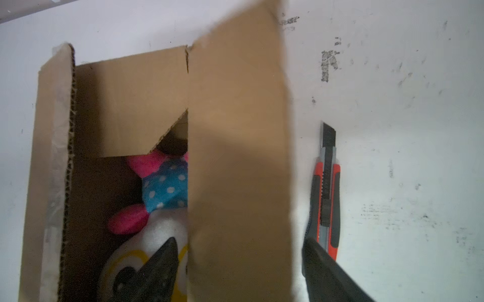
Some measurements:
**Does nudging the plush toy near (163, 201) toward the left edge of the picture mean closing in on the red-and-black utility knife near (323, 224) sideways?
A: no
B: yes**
A

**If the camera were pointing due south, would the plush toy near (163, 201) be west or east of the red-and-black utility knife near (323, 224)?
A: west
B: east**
B

